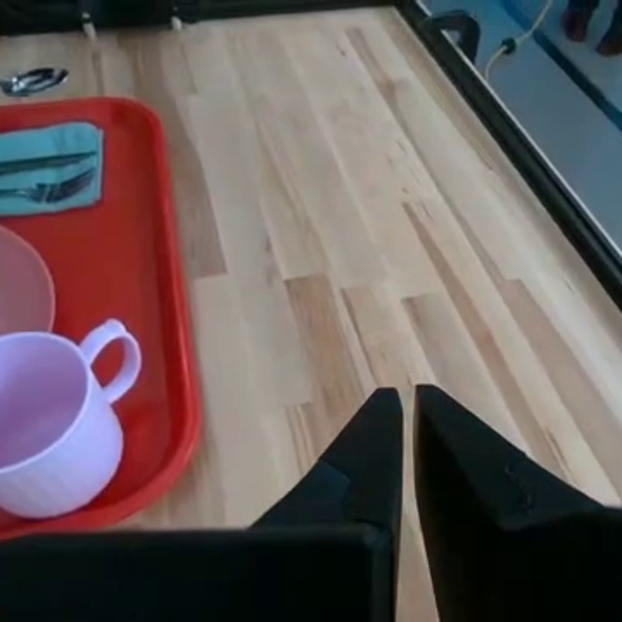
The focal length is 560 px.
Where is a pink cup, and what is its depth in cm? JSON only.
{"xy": [18, 424], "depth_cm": 35.2}
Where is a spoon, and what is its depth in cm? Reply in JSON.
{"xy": [30, 83], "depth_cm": 62.8}
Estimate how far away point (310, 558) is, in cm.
3.5
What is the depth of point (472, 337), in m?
0.458
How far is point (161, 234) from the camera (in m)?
0.483
